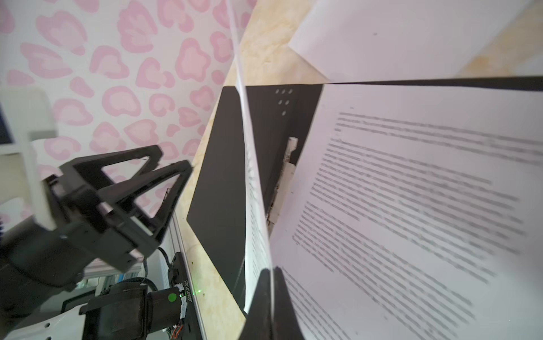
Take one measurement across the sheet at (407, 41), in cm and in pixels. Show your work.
Real size ≈ 21.9 cm
Opposite edges: (290, 41), (491, 41)
Apparent size = 491 - 290 = 201 px
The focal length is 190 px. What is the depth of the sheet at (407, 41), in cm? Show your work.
Depth = focal length · real size / apparent size = 190 · 21.9 / 201 = 20.7 cm
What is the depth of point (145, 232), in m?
0.163
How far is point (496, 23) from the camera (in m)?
0.135
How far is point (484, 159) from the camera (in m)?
0.127
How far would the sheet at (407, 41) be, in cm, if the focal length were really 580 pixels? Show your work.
Depth = focal length · real size / apparent size = 580 · 21.9 / 201 = 63.2 cm
